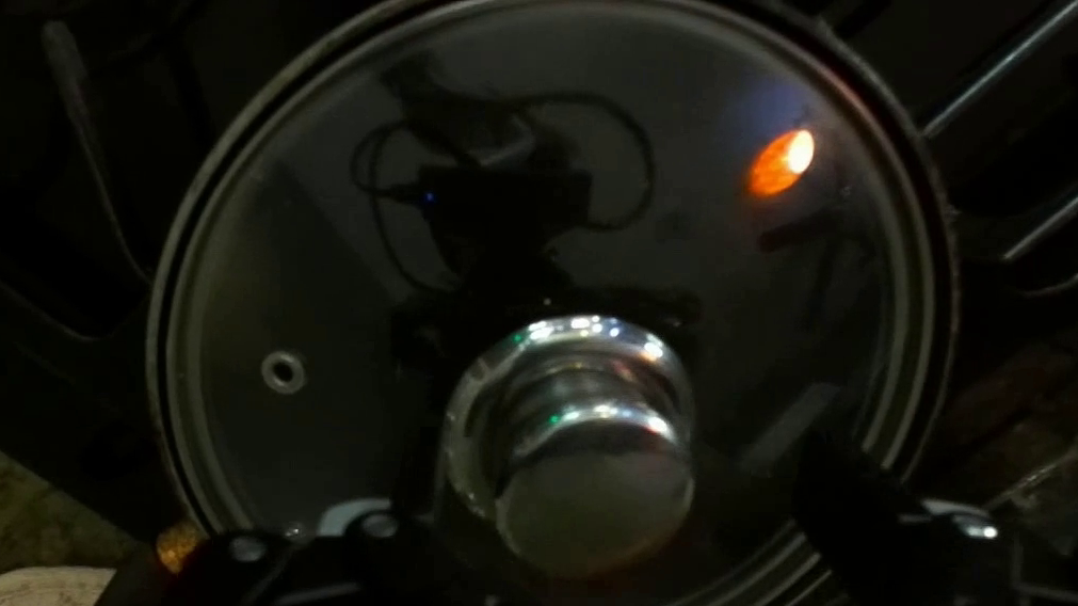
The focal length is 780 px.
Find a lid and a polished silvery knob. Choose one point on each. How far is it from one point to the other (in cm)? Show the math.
Lid: pixel (508, 163), depth: about 17.4 cm
Polished silvery knob: pixel (569, 403), depth: about 16.2 cm
Difference in the image plane: about 5.5 cm
Depth difference = 17.4 - 16.2 = 1.2 cm
Straight-line distance = sqrt(difference in the image plane^2 + depth difference^2) = sqrt(5.5^2 + 1.2^2) = 5.6 cm
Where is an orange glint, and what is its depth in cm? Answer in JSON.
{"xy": [783, 161], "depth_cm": 17.5}
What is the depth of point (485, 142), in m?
0.17
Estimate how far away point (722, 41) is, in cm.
16.4
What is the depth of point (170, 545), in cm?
21.3
